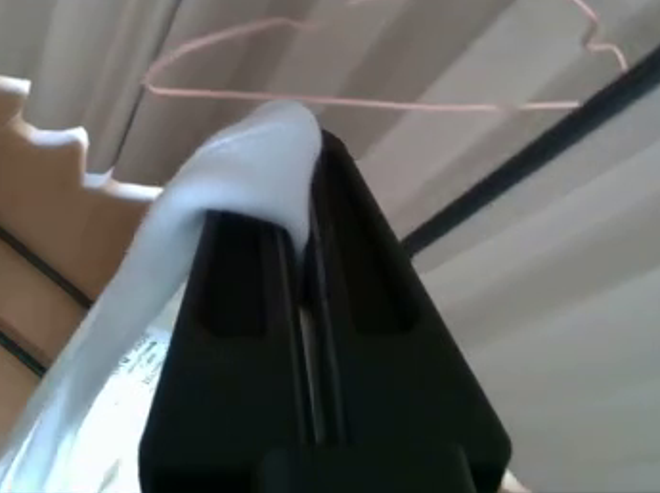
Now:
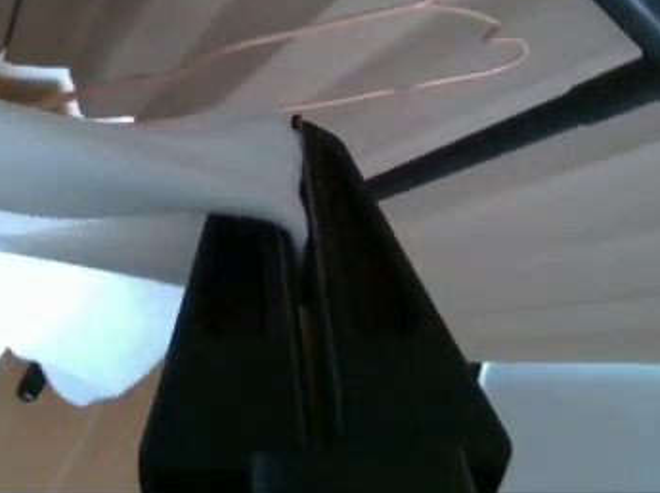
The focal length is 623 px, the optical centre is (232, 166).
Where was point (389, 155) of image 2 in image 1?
[487, 267]
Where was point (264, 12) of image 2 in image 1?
[363, 119]
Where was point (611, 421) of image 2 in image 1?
out of view
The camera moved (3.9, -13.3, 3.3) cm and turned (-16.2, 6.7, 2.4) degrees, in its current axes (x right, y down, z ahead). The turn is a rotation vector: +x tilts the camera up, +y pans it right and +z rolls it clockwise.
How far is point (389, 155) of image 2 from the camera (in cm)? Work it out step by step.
In image 1: (487, 267)
Lens distortion: small
Corrected for the turn = (487, 267) rotated by (16.2, -6.7, -2.4) degrees = (405, 80)
Disparity in y = 80 − 155 = -75 px
Pixels from centre = 80 − 166 = -86 px
Depth = (focal length × move down − pixels from centre × move ahead) ÷ disparity = (623 × (-13.3) − (-86) × 3.3) ÷ (-75) = (-8285.9 − (-283.8)) ÷ (-75) = -8002.1 ÷ (-75) = 106.7 cm
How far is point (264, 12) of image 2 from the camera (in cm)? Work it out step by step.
In image 1: (363, 119)
Lens distortion: small
Corrected for the turn = (363, 119) rotated by (16.2, -6.7, -2.4) degrees = (288, -69)
Disparity in y = -69 − 12 = -81 px
Pixels from centre = -69 − 166 = -235 px
Depth = (focal length × move down − pixels from centre × move ahead) ÷ disparity = (623 × (-13.3) − (-235) × 3.3) ÷ (-81) = (-8285.9 − (-775.5)) ÷ (-81) = -7510.4 ÷ (-81) = 92.7 cm
